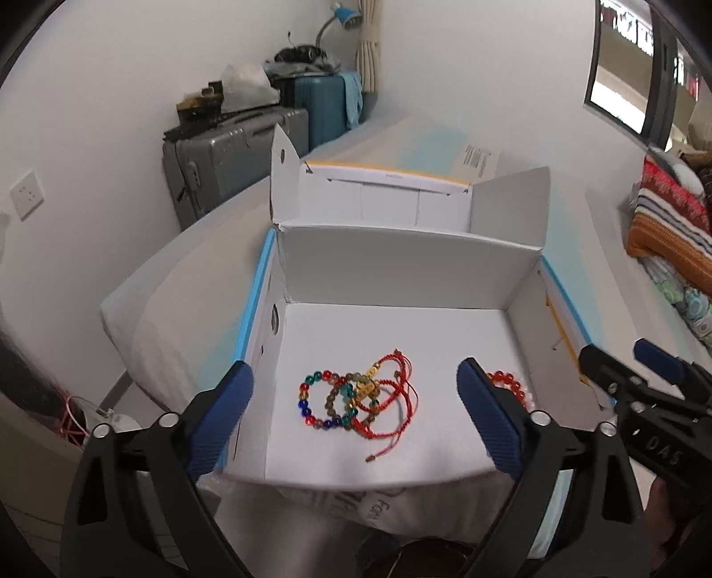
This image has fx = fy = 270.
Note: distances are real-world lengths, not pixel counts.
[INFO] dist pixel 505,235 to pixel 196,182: 28.3 in.
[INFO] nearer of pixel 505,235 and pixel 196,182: Pixel 505,235.
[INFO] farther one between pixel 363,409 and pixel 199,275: Pixel 199,275.
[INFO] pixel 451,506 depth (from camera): 8.0 in.
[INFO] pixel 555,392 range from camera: 9.7 in.
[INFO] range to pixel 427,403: 10.8 in.
